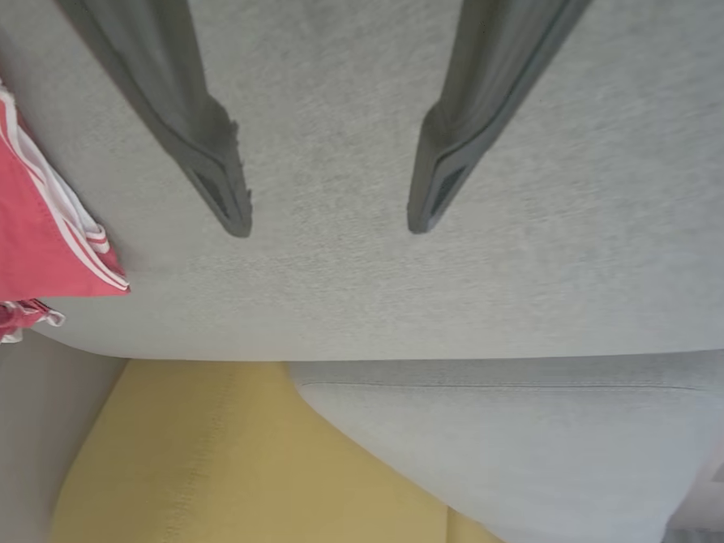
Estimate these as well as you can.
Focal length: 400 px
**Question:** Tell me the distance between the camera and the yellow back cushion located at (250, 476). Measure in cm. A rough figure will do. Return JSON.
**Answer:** {"answer_cm": 58}

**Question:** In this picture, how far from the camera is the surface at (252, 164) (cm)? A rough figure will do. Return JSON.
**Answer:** {"answer_cm": 18}

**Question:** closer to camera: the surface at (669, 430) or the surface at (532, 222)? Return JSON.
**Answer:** {"answer": "surface at (532, 222)"}

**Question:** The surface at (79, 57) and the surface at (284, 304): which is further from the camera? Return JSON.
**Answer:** {"answer": "surface at (284, 304)"}

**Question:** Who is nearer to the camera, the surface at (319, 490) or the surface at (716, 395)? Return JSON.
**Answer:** {"answer": "surface at (716, 395)"}

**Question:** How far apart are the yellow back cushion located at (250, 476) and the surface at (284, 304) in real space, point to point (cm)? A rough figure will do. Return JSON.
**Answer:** {"answer_cm": 42}

